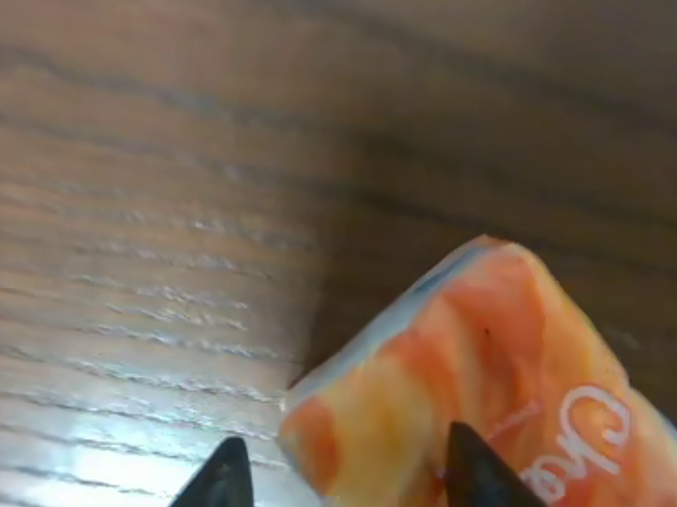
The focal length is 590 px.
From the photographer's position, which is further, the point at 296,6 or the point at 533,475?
the point at 296,6

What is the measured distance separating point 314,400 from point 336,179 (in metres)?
0.045

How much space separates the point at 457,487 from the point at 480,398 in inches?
0.55

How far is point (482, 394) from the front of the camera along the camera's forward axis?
9.1 cm

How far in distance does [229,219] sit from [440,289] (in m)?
0.047

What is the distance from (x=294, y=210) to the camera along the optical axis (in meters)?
0.118

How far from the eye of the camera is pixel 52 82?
115 millimetres

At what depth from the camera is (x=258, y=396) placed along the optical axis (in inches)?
4.72

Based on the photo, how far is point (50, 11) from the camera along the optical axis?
0.376 feet

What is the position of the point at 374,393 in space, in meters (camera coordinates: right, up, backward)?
(0.006, -0.022, -0.091)

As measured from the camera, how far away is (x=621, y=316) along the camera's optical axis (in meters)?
0.120

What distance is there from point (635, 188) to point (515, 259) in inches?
1.70

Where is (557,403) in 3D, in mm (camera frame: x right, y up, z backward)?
(34, -23, -91)

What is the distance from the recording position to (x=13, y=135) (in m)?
0.116

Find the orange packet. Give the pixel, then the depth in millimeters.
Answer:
(541,396), 91 millimeters

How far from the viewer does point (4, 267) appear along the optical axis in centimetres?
11.7

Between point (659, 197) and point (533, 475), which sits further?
point (659, 197)
